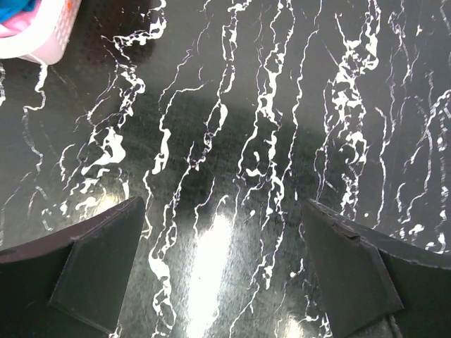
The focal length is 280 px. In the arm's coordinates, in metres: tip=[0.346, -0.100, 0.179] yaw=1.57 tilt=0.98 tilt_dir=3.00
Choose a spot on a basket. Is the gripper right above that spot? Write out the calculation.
Basket: at (43, 42)
Where the gripper would land: (192, 202)
Error right in the picture ~ -0.122 m
Error up in the picture ~ 0.116 m
Picture right, in the arm's axes = (cos(yaw), sin(yaw)) = (cos(1.57), sin(1.57)) = (0.001, 1.000)
Picture up, in the arm's axes = (-sin(yaw), cos(yaw)) = (-1.000, 0.001)
Move = error right * picture right + error up * picture up = -0.122 * (0.001, 1.000) + 0.116 * (-1.000, 0.001) = (-0.116, -0.122) m
Goal = tip + move = (0.346, -0.100) + (-0.116, -0.122) = (0.230, -0.222) m
Length of the move = sqrt((-0.116)**2 + (-0.122)**2) = 0.168 m
Lined up (within 0.02 m)? 0.168 >= 0.02, so no
